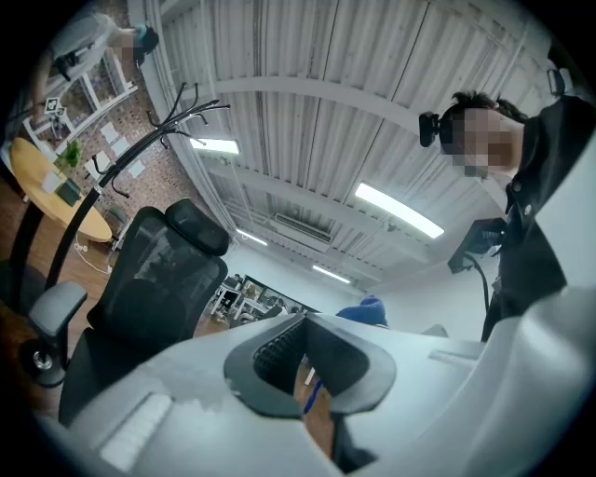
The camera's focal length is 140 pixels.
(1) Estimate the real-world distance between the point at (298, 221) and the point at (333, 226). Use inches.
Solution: roughly 30.3 in
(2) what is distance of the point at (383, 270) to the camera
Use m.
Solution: roughly 3.478 m
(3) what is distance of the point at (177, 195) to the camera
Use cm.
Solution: roughly 248.7 cm
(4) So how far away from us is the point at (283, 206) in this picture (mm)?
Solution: roughly 3074 mm
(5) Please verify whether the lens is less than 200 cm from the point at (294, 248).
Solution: no
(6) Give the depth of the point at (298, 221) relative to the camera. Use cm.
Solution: roughly 302.0 cm
